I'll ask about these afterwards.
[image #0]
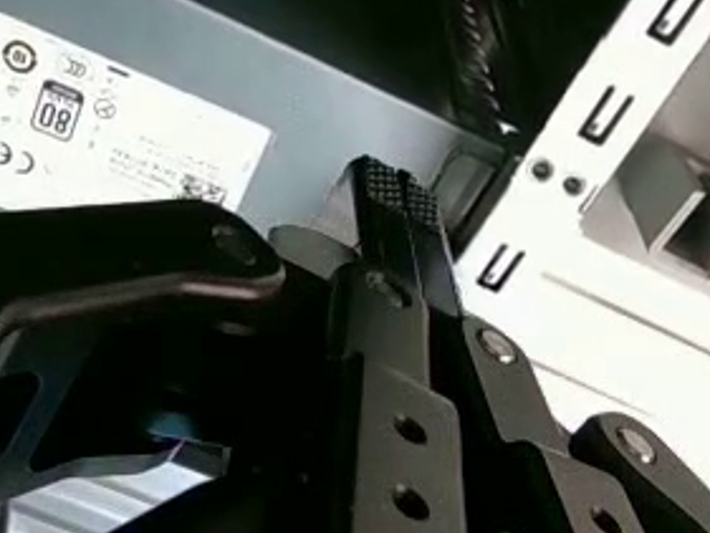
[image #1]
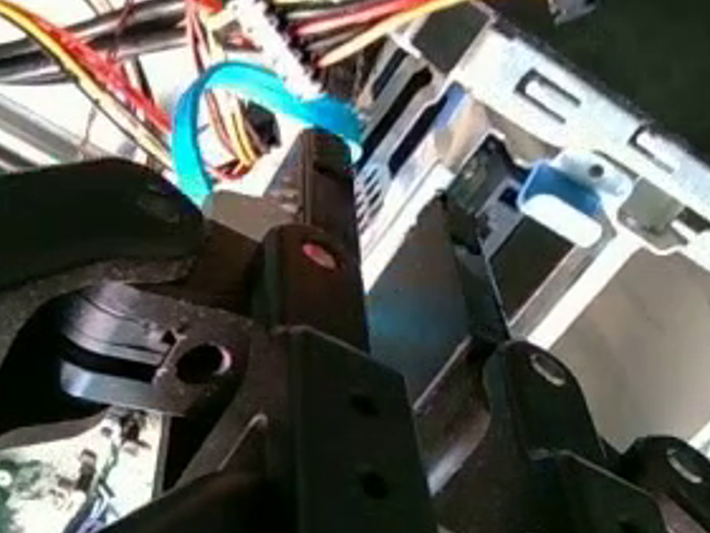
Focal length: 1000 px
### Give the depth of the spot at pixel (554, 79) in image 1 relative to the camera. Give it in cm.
17.6 cm.

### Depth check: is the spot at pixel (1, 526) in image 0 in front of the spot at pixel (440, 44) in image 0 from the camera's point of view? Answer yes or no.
No.

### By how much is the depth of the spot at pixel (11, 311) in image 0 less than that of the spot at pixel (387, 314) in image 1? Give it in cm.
7.7 cm.

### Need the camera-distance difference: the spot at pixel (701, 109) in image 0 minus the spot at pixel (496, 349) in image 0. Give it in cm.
23.9 cm.

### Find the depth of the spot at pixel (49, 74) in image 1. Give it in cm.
28.9 cm.

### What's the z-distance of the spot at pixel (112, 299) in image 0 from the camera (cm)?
9.8 cm.

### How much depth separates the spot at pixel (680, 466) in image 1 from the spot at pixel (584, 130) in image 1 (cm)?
5.6 cm.

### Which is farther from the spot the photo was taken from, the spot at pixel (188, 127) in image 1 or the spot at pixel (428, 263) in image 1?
The spot at pixel (188, 127) in image 1.

